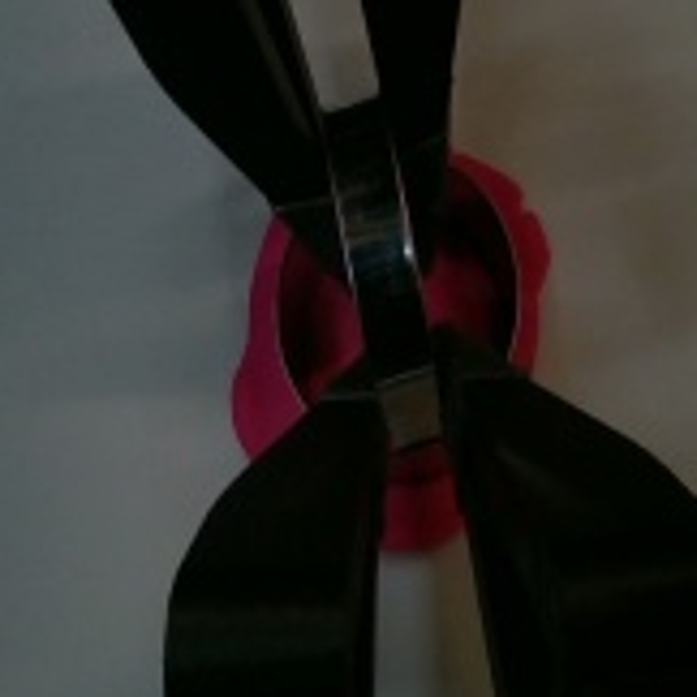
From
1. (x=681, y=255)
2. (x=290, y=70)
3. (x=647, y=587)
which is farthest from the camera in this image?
(x=681, y=255)

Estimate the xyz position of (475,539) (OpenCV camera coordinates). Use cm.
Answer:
(2.3, 2.6, 12.2)

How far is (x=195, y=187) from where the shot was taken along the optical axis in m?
0.178

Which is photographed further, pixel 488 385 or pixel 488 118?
pixel 488 118

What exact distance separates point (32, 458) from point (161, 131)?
0.071 meters

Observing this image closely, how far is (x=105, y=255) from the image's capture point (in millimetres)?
179

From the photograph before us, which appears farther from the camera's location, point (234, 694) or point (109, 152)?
point (109, 152)

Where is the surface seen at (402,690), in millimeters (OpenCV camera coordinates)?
(12, 55, 148)

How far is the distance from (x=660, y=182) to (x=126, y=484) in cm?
14.1

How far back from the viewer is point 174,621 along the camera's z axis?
74 mm

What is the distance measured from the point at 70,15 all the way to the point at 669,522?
0.623 ft

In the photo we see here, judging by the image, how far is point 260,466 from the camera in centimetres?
9.7

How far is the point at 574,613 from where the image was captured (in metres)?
0.072

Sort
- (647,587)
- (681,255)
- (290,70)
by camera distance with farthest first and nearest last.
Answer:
(681,255)
(290,70)
(647,587)

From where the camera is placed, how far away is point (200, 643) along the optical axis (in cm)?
7.4

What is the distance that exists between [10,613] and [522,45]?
0.164 meters

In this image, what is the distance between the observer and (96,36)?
0.193 metres

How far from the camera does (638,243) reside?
15.8 cm

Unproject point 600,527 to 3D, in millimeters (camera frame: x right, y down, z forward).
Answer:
(29, 15, 78)

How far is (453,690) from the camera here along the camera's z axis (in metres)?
0.146

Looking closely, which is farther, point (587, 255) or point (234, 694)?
point (587, 255)

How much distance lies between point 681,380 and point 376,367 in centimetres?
7.9

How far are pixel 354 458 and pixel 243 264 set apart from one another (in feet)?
0.274
